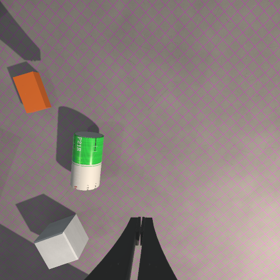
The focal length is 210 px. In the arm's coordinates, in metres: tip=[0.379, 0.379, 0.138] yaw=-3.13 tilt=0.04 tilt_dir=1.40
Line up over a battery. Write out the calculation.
Battery: pixel (86, 160)
Going straight down, the gripper lands at: (149, 165)
Offset right in the image ≈ -0.067 m
Offset up in the image ≈ 0.016 m
Image right, in the arm's axes = (cos(yaw), sin(yaw)) = (cos(-3.13), sin(-3.13)) = (-1.000, -0.012)
Image up, in the arm's axes = (-sin(yaw), cos(yaw)) = (0.012, -1.000)
Move = offset right · image right + offset up · image up = -0.067 · (-1.000, -0.012) + 0.016 · (0.012, -1.000) = (0.067, -0.015) m
Target = tip + move = (0.379, 0.379) + (0.067, -0.015) = (0.446, 0.364) m
Distance to move = √(0.067² + (-0.015)²) = 0.069 m
Lined up before the move (within 0.02 m)? 0.069 ≥ 0.02, so no
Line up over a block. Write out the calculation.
Block: pixel (32, 92)
Going straight down, the gripper lands at: (149, 165)
Offset right in the image ≈ -0.130 m
Offset up in the image ≈ 0.088 m
Image right, in the arm's axes = (cos(yaw), sin(yaw)) = (cos(-3.13), sin(-3.13)) = (-1.000, -0.012)
Image up, in the arm's axes = (-sin(yaw), cos(yaw)) = (0.012, -1.000)
Move = offset right · image right + offset up · image up = -0.130 · (-1.000, -0.012) + 0.088 · (0.012, -1.000) = (0.131, -0.086) m
Target = tip + move = (0.379, 0.379) + (0.131, -0.086) = (0.510, 0.293) m
Distance to move = √(0.131² + (-0.086)²) = 0.157 m
Lined up before the move (within 0.02 m)? 0.157 ≥ 0.02, so no
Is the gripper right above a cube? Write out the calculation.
Cube: pixel (61, 241)
Going straight down, the gripper lands at: (149, 165)
Offset right in the image ≈ -0.099 m
Offset up in the image ≈ -0.080 m
Image right, in the arm's axes = (cos(yaw), sin(yaw)) = (cos(-3.13), sin(-3.13)) = (-1.000, -0.012)
Image up, in the arm's axes = (-sin(yaw), cos(yaw)) = (0.012, -1.000)
Move = offset right · image right + offset up · image up = -0.099 · (-1.000, -0.012) + (-0.080) · (0.012, -1.000) = (0.098, 0.081) m
Target = tip + move = (0.379, 0.379) + (0.098, 0.081) = (0.477, 0.460) m
Distance to move = √(0.098² + 0.081²) = 0.127 m
Lined up (within 0.02 m)? 0.127 ≥ 0.02, so no
